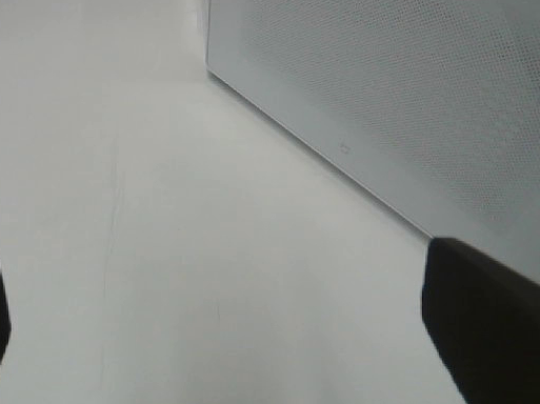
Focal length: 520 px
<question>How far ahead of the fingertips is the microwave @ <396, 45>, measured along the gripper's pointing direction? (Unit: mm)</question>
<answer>Something like 259 millimetres.</answer>
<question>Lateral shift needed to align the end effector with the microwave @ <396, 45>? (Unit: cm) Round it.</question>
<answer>13 centimetres to the right to line up with the microwave @ <396, 45>.</answer>
